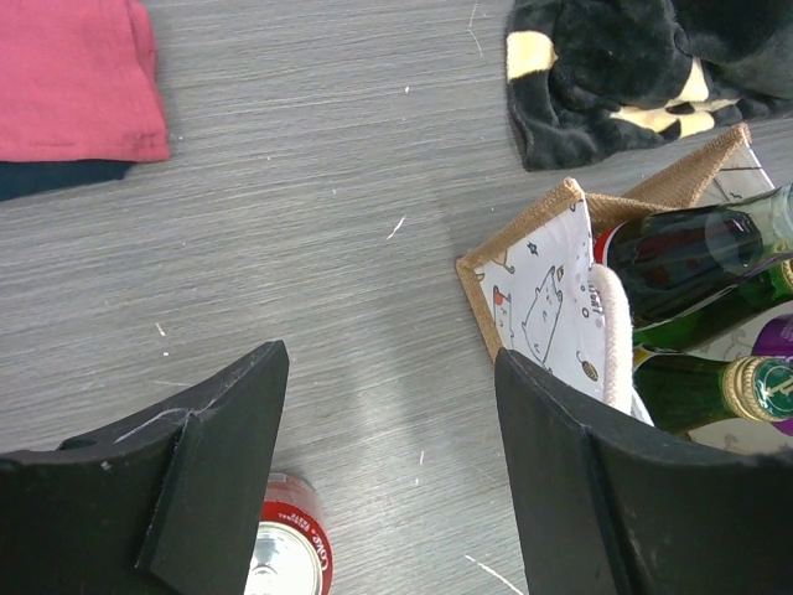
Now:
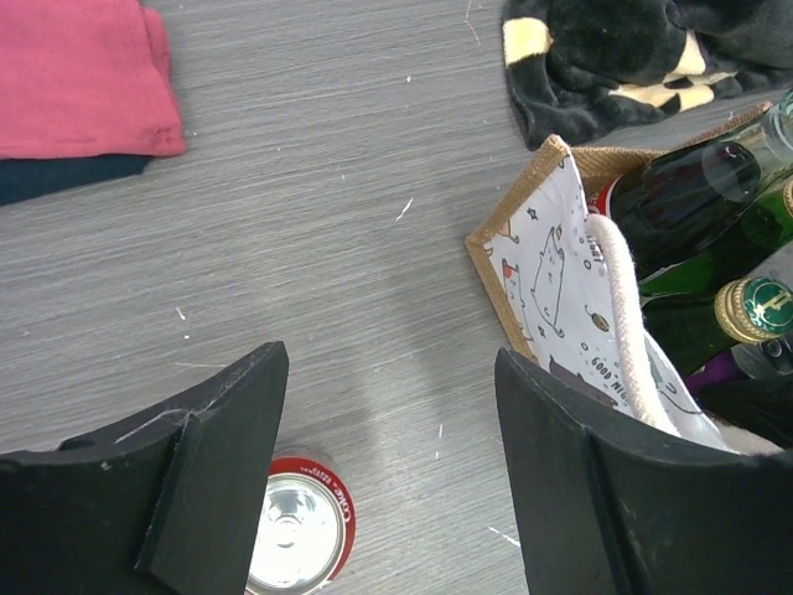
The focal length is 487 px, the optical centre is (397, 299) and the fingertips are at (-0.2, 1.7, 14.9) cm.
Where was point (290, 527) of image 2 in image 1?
[265, 577]
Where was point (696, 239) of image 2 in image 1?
[692, 302]
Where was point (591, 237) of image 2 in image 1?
[593, 287]
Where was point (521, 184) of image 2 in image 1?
[526, 219]
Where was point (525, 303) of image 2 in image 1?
[515, 334]
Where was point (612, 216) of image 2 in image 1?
[610, 265]
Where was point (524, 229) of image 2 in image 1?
[521, 262]
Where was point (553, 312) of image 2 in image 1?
[543, 350]
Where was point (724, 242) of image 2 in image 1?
[718, 305]
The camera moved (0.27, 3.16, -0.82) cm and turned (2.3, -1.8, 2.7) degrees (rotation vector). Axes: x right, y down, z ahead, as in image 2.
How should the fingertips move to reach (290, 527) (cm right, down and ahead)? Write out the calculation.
In image 1: (265, 577)
Lens distortion: small
With the camera's turn undone = (265, 577) rotated by (-2.3, 1.8, -2.7) degrees = (292, 607)
Shift in y = 607 - 527 = 80 px
Pixels from centre = 607 - 299 = 308 px
Depth = (focal length · move down - pixels from centre · move ahead) / shift = (487 · 3.16 - 308 · (-0.82)) / 80 = (1538.92 - (-252.56)) / 80 = 1791.48 / 80 = 22.4 cm
Right of the camera = (x - centre x) · depth / focal length = (290 - 397) · 22.4 / 487 = -4.9 cm
Down from the camera = (y - centre y) · depth / focal length = (527 - 299) · 22.4 / 487 = 10.5 cm
Offset = (right, down, depth) - fingertips = (-4.9, 10.5, 22.4) - (-0.2, 1.7, 14.9) = (-4.7, 8.8, 7.5) cm
If I closed now, would that point be between the fingertips? no
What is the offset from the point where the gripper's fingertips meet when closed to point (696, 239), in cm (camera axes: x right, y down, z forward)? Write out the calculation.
In image 1: (692, 302)
Lens distortion: small
With the camera's turn undone = (692, 302) rotated by (-2.3, 1.8, -2.7) degrees = (714, 307)
Shift in y = 307 - 239 = 68 px
Pixels from centre = 307 - 299 = 8 px
Depth = (focal length · move down - pixels from centre · move ahead) / shift = (487 · 3.16 - 8 · (-0.82)) / 68 = (1538.92 - (-6.56)) / 68 = 1545.48 / 68 = 22.7 cm
Right of the camera ≈ 14.1 cm
Down from the camera ≈ -2.8 cm
Offset = (right, down, depth) - fingertips = (14.1, -2.8, 22.7) - (-0.2, 1.7, 14.9) = (14.3, -4.5, 7.8) cm
If I closed now, would that point be between the fingertips? no
